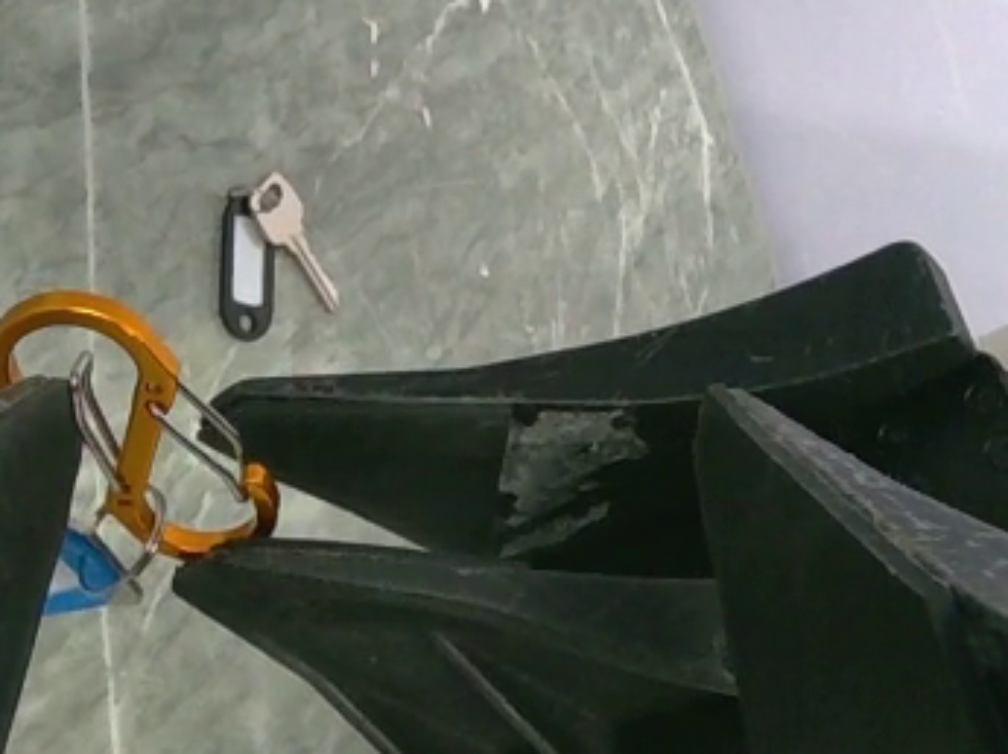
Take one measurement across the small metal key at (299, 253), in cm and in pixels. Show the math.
True size: about 4.9 cm
Endpoints: (263, 181), (326, 307)
Size in the image = sqrt((326 - 263)^2 + (307 - 181)^2) = 141 px
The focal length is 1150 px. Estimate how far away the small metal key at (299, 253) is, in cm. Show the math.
Distance = focal length * true size / size in the image = 1150 * 4.9 / 141 = 40.0 cm
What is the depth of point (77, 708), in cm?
31.1
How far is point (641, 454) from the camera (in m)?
0.19
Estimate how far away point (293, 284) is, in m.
0.40
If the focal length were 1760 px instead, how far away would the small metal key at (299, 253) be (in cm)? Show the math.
Distance = focal length * true size / size in the image = 1760 * 4.9 / 141 = 61.2 cm
